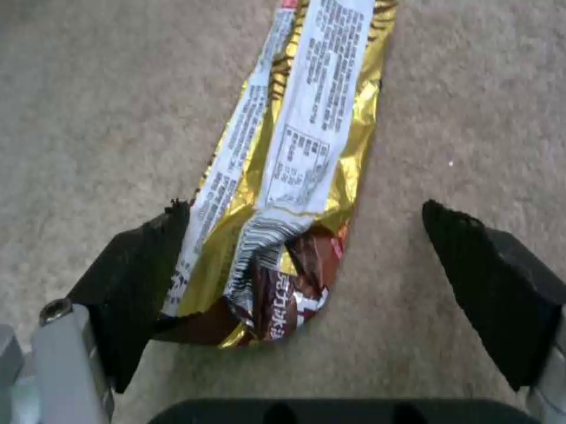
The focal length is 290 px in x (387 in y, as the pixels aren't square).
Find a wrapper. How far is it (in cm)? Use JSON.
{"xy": [272, 208], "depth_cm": 11.3}
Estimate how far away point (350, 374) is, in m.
0.105
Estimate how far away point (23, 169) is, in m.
0.157
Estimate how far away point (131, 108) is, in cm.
16.2
